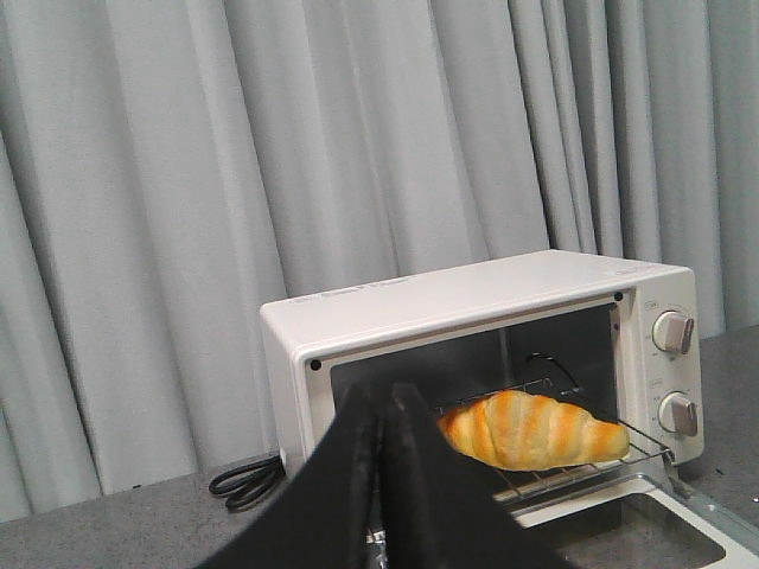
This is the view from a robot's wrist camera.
whats the distance gripper tips -> the golden-brown ridged bread
(Unit: m)

0.366

